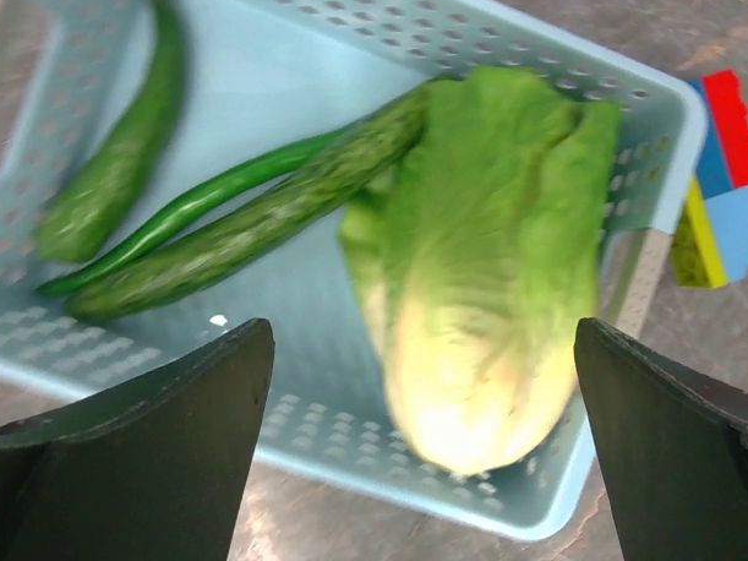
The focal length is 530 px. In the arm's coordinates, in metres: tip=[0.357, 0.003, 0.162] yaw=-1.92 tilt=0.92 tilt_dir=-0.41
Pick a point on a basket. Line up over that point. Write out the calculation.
Basket: pixel (318, 43)
Where the gripper would land: (412, 314)
Offset right in the image ≈ -0.049 m
Offset up in the image ≈ 0.145 m
Image right, in the arm's axes = (cos(yaw), sin(yaw)) = (cos(-1.92), sin(-1.92)) = (-0.342, -0.940)
Image up, in the arm's axes = (-sin(yaw), cos(yaw)) = (0.940, -0.342)
Move = offset right × image right + offset up × image up = -0.049 × (-0.342, -0.940) + 0.145 × (0.940, -0.342) = (0.153, -0.004) m
Goal = tip + move = (0.357, 0.003) + (0.153, -0.004) = (0.510, -0.001) m
Distance to move = √(0.153² + (-0.004)²) = 0.153 m
Lined up to begin with (within 0.02 m)? 0.153 ≥ 0.02, so no
